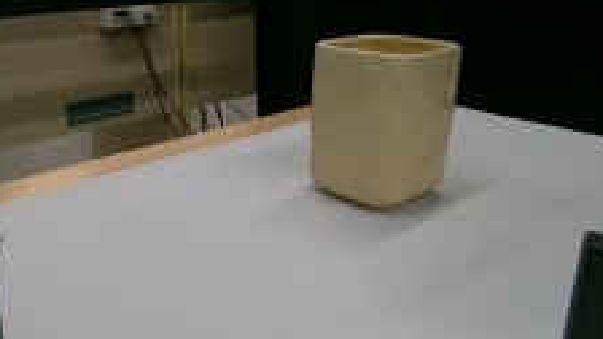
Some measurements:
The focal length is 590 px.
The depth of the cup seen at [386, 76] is 377mm.
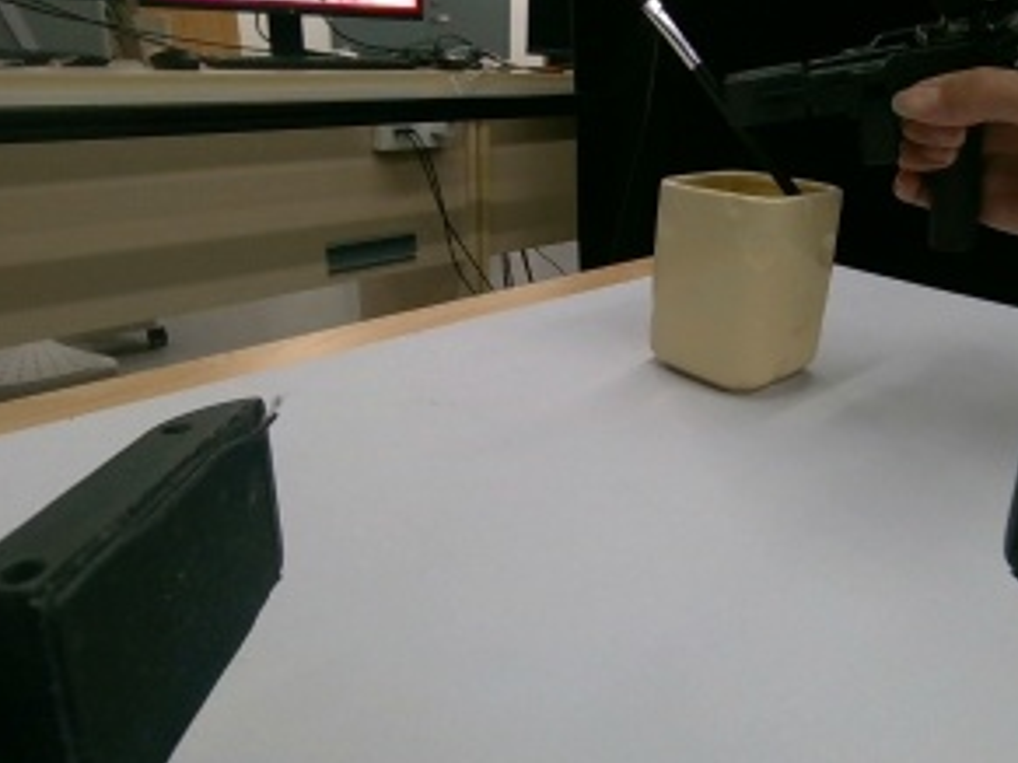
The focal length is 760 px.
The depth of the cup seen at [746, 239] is 393mm.
